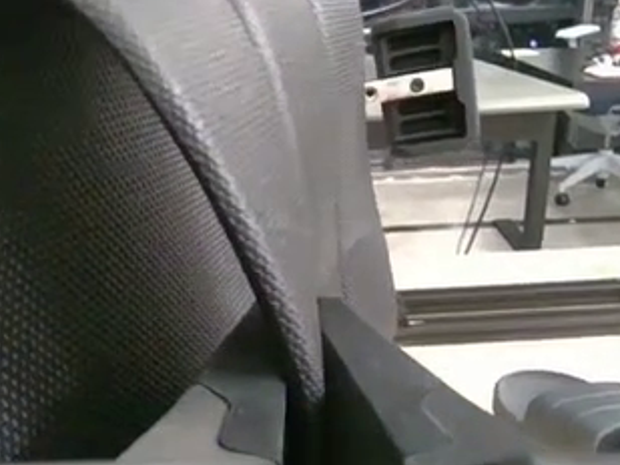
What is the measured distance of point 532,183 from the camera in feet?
9.406

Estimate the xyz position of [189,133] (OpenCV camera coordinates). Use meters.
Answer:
(-0.016, -0.013, 0.083)

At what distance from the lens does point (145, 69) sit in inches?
3.17

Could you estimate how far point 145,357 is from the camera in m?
0.130

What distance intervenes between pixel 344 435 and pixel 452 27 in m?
0.268

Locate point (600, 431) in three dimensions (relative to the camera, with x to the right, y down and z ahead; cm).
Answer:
(17.3, 12.0, 41.0)

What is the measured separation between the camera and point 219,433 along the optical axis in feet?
0.207

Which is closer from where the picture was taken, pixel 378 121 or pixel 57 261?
pixel 57 261

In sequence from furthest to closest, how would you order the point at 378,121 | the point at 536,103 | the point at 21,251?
the point at 536,103 > the point at 378,121 > the point at 21,251

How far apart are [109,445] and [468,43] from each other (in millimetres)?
256

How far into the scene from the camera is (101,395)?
0.125 metres

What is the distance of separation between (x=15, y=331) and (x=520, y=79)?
1.064 meters

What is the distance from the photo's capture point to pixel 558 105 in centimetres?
91.9

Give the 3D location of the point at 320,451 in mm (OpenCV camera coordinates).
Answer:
(1, 29, 86)

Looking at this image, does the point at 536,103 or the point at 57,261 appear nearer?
the point at 57,261

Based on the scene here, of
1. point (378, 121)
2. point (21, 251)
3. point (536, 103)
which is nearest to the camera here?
point (21, 251)

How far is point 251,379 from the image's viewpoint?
76 millimetres

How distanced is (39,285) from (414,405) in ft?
0.265

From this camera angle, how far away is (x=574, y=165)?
348.9cm

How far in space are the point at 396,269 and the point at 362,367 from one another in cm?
66.3

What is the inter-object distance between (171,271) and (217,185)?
0.052m

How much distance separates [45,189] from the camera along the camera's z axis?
11.9cm

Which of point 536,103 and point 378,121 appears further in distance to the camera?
point 536,103
